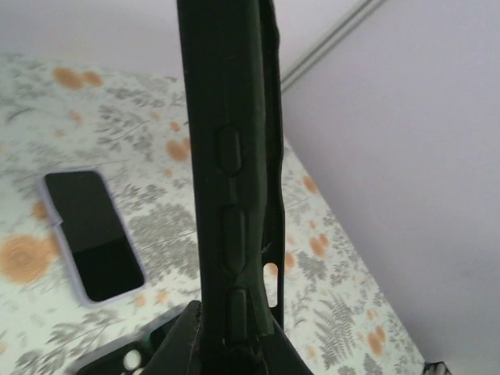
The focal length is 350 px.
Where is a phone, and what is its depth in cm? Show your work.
Location: (97, 250)
Edges: (69, 171), (116, 297)
Size in the image = √((116 − 69)² + (297 − 171)²) = 134 px
True size ≈ 14.7 cm
Distance from the camera = focal length × true size ÷ size in the image = 350 × 14.7 ÷ 134 = 38.4 cm
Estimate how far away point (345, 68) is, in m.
0.788
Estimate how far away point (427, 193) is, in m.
0.728
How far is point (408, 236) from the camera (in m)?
0.762
